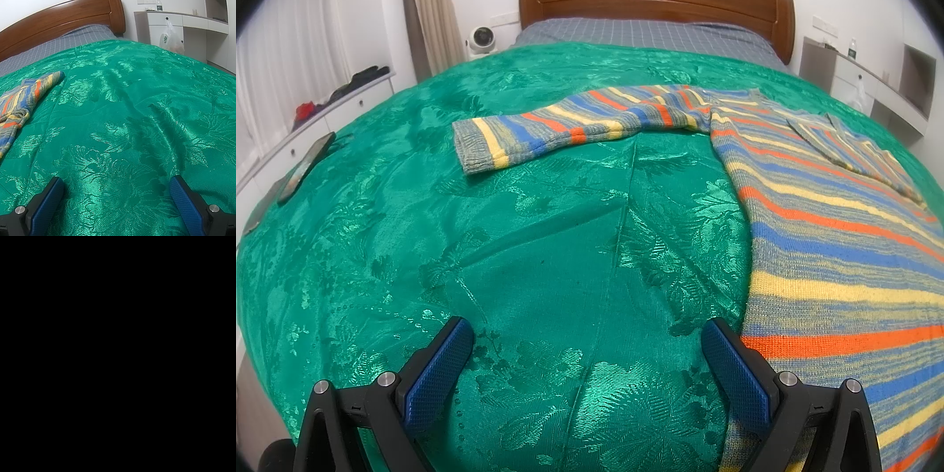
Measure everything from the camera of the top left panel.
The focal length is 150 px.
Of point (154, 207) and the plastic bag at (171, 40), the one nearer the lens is point (154, 207).
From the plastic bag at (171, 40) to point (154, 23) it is 252 mm.
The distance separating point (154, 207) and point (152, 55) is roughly 321 mm.
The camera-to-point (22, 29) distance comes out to 1279 mm.
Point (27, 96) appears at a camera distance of 230 mm.
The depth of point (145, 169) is 97 mm.
